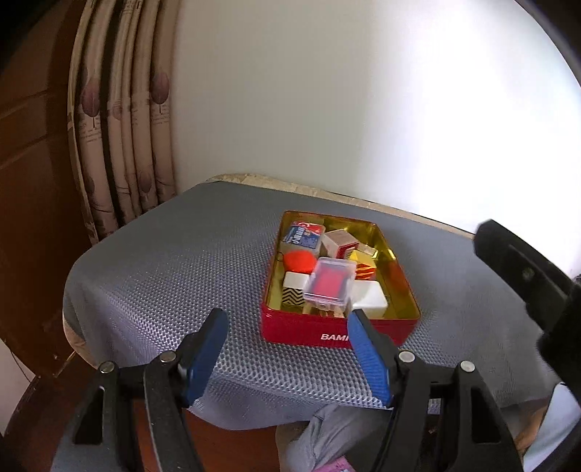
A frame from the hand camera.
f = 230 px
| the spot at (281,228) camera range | 0.349 meters |
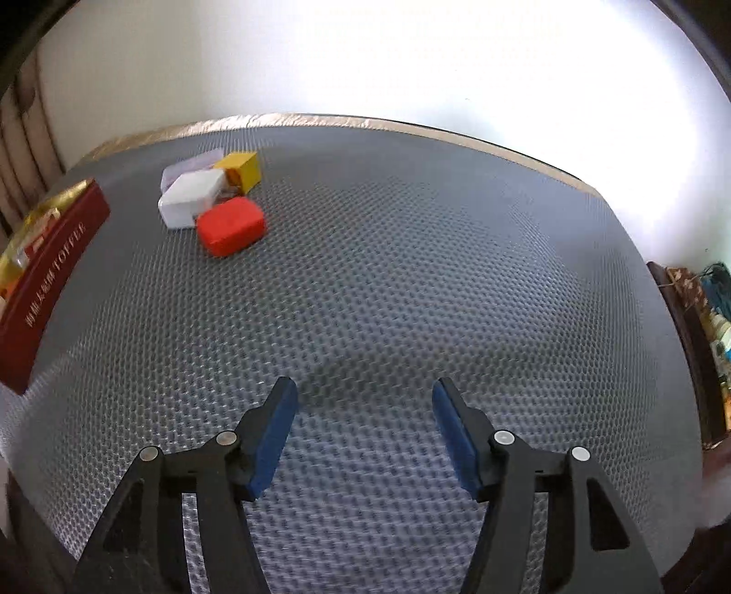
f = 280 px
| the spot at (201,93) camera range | 0.318 meters |
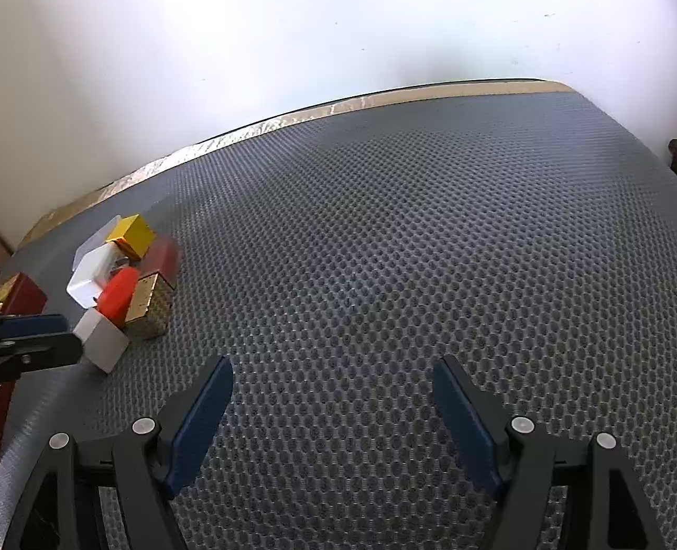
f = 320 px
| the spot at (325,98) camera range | 0.403 meters |
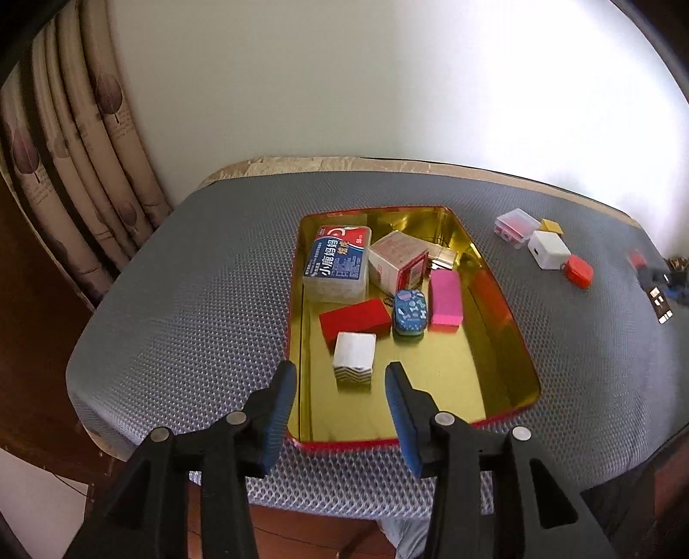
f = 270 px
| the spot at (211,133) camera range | 0.510 meters |
